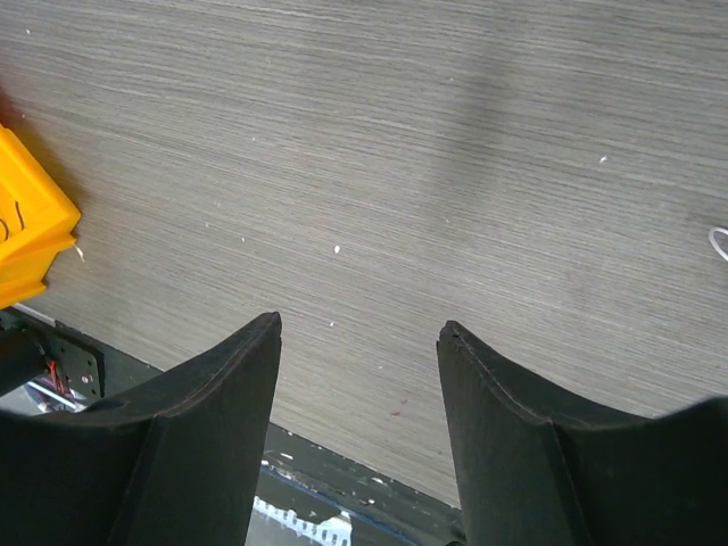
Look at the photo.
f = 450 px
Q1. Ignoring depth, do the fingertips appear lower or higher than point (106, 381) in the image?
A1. Higher.

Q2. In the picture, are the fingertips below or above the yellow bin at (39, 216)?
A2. Below.

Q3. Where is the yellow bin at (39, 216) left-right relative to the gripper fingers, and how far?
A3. Left 10.4 inches.

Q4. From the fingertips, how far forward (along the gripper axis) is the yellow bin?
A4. 7.2 inches.

